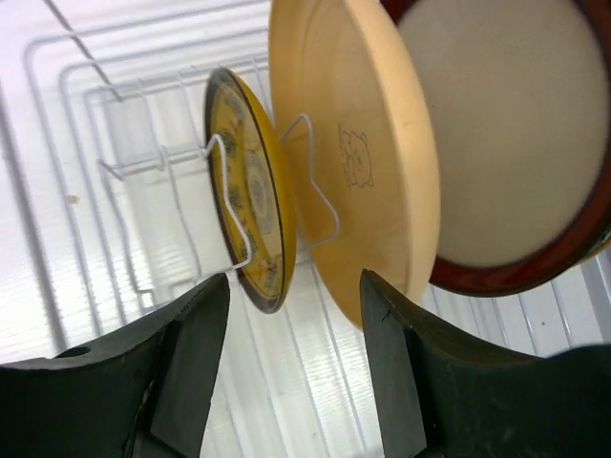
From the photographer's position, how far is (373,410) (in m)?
0.319

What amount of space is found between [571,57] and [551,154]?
0.141 ft

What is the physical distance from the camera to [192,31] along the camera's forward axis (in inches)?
12.84

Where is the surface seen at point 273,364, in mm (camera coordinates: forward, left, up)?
(310, 28, -109)

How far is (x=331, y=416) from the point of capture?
1.027 feet

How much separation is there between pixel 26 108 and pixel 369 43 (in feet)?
0.995

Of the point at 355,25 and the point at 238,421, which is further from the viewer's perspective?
the point at 238,421

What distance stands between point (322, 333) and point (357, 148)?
173mm

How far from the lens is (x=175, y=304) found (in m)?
0.108

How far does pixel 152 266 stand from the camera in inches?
11.89

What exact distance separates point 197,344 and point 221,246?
212 millimetres

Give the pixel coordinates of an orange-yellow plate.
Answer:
(353,142)

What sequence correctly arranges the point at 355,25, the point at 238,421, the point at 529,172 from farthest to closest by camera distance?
the point at 238,421, the point at 529,172, the point at 355,25

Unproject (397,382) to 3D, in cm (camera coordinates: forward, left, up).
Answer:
(9.2, -2.2, -3.7)

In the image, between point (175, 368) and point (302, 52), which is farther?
point (302, 52)

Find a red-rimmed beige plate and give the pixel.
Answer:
(516, 142)

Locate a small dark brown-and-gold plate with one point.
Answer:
(250, 215)

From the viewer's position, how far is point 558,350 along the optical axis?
14.01 inches

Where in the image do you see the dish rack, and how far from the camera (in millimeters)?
[95, 114], 306 millimeters

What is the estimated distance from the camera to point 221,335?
134mm

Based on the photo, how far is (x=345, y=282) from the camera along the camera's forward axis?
24.9 cm
